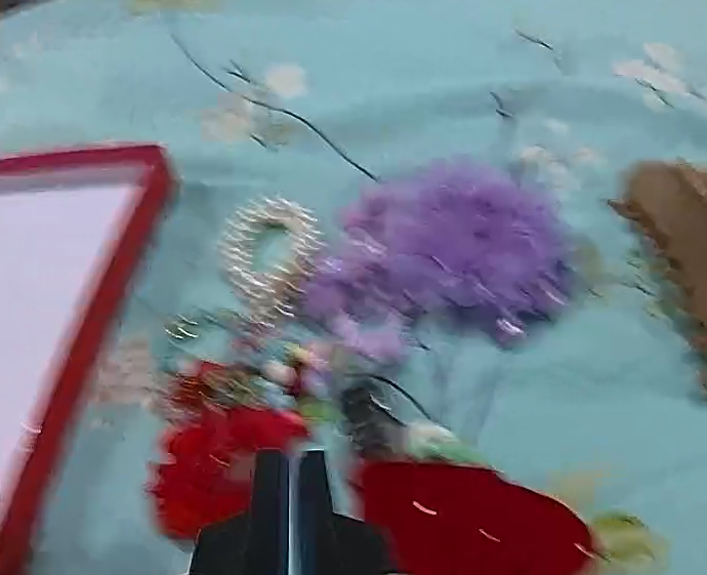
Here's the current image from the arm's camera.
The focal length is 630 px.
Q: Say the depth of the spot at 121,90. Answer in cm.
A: 40.6
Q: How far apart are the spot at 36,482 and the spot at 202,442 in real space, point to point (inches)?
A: 3.1
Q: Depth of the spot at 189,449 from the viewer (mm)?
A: 242
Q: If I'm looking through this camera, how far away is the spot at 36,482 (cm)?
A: 23.7
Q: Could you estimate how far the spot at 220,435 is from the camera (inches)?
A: 9.7
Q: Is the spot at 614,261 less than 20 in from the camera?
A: Yes
